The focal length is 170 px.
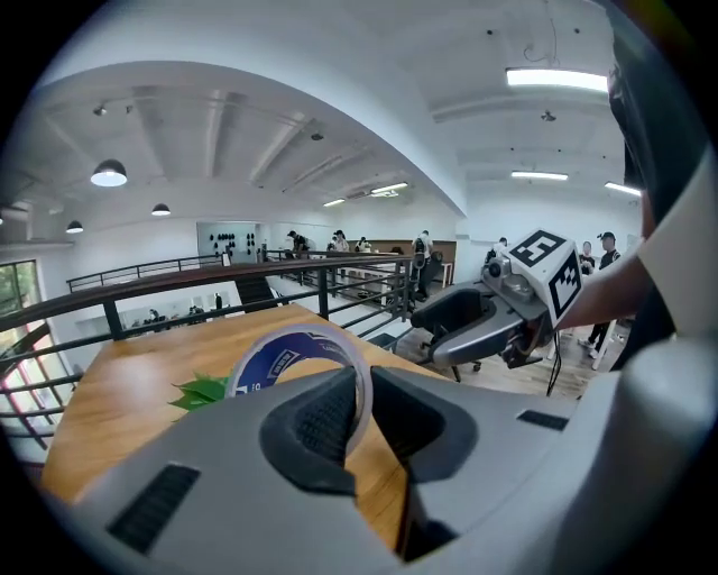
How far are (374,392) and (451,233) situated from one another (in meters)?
5.437

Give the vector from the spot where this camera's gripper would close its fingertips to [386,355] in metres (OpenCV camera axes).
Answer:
(0.078, 0.172, 0.405)

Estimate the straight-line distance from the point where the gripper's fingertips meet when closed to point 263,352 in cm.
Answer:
8.3

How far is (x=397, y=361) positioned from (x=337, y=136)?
405.0 cm

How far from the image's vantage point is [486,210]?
373.7 cm

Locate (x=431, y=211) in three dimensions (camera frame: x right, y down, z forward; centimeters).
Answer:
(220.2, -226.6, 473.0)

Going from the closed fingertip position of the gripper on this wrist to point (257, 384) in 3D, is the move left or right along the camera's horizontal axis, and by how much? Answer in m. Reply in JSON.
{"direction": "left", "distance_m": 0.090}

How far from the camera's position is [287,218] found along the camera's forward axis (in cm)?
564.8

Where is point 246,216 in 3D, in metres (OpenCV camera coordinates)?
(-3.802, -2.321, 4.819)

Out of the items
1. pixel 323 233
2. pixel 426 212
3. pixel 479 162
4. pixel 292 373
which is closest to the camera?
pixel 292 373

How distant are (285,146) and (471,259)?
18.138ft

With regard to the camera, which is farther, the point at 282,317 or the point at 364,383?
the point at 282,317

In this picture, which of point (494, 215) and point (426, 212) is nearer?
point (494, 215)

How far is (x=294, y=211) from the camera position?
5678mm

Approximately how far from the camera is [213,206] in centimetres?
403.8

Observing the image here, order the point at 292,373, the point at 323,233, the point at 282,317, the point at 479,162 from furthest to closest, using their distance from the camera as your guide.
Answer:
the point at 323,233 > the point at 479,162 > the point at 282,317 > the point at 292,373

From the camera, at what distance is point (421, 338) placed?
6.786ft

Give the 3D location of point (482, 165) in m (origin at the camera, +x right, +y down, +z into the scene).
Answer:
(2.978, -2.896, 3.031)

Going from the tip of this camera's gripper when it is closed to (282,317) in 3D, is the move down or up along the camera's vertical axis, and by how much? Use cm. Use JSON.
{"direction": "down", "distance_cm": 9.9}

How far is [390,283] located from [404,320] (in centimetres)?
57.9

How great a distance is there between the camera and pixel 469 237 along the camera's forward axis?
4155mm

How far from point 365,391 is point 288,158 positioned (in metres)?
5.057

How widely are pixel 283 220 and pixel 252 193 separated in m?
1.422

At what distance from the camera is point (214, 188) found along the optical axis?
3879 mm

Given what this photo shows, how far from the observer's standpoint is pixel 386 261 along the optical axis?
1679 mm

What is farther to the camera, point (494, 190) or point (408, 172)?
point (494, 190)

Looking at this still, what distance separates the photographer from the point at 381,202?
18.009 feet
